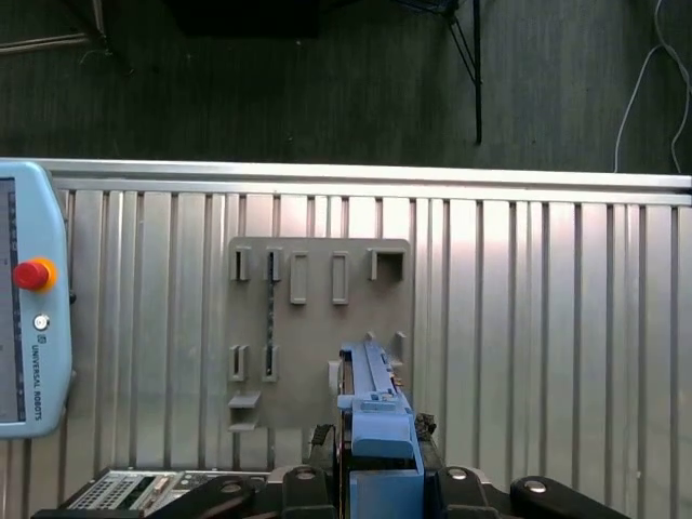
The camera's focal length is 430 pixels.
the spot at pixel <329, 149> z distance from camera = 131.6 centimeters
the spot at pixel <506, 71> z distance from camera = 133.9 centimeters
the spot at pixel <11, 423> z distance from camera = 44.8 centimeters
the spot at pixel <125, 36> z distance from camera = 130.9 centimeters
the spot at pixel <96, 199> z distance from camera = 48.9 centimeters
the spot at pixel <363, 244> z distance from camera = 48.9 centimeters
